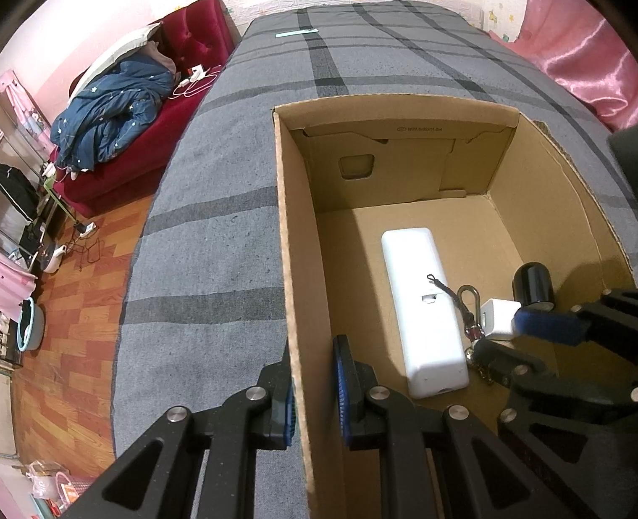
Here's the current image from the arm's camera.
Which is nearer to us in this shot, the spot at pixel 306,294 or the spot at pixel 287,88? the spot at pixel 306,294
From where this photo was taken, how far away is the spot at pixel 111,215? approximately 123.2 cm
I'm trying to tell which is farther from the camera, the spot at pixel 238,269 or the spot at pixel 262,355. the spot at pixel 238,269
